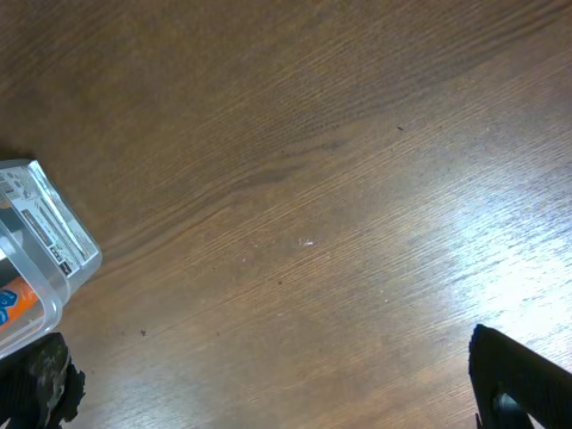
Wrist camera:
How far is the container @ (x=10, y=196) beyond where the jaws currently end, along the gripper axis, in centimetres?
Close to 17.4 cm.

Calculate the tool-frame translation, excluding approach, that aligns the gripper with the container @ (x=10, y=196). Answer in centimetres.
Move the gripper 17.1 cm to the left and 2.9 cm down.

